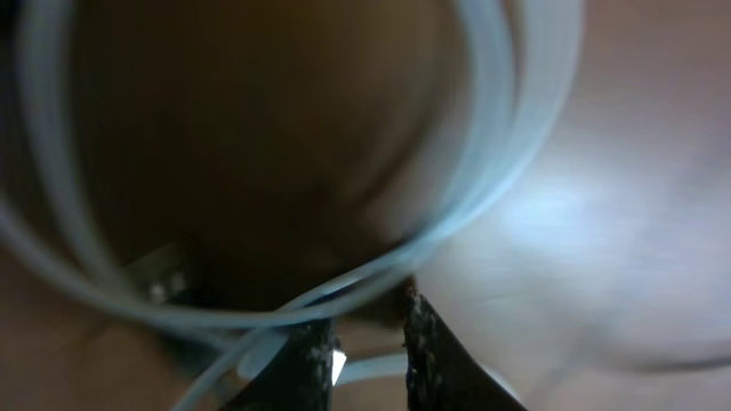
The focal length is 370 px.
Please report the distance between the lens and the point at [90, 347]. Answer in m. Format: JSON
Answer: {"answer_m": 0.102}
Give the 3D distance separating the point at [358, 264] and the point at [699, 220]. Answer in m. Format: JSON
Answer: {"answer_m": 0.083}
Please report the distance between the lens and the point at [279, 276]. Answer in m. Format: JSON
Answer: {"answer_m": 0.094}
Relative to the camera, is the point at [388, 18] farther off than the point at [348, 379]? Format: JSON
Answer: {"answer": false}
